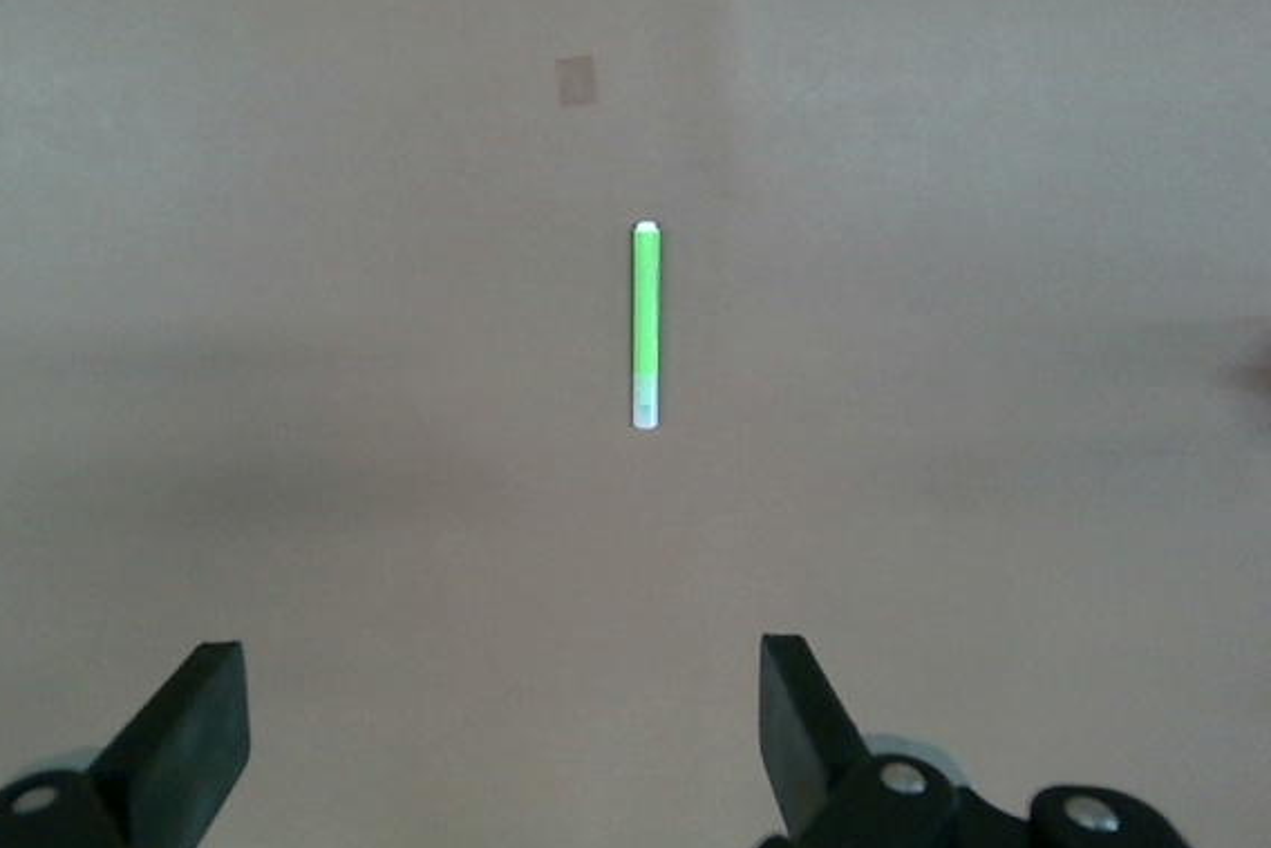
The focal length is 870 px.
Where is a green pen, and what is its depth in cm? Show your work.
Pixel: (647, 236)
Edges: (646, 222), (646, 428)
Size in the image = 428 - 222 = 206 px
Real size ≈ 13.3 cm
Depth = focal length × real size / size in the image = 870 × 13.3 / 206 = 56.2 cm
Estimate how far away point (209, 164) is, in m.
0.543
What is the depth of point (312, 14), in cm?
53.1
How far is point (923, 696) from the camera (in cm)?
59.6
